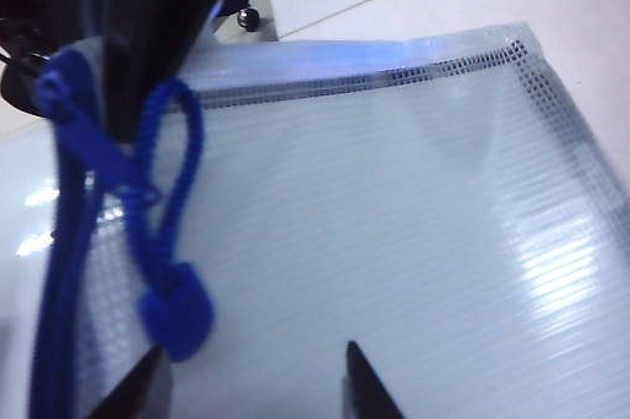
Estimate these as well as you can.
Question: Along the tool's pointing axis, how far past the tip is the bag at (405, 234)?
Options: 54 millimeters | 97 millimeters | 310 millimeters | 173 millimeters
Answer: 173 millimeters

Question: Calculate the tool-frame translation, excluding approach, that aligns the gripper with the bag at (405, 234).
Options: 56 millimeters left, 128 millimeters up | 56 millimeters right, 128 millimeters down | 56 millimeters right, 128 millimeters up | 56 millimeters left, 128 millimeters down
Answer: 56 millimeters right, 128 millimeters down

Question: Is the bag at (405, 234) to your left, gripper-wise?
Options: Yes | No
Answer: No

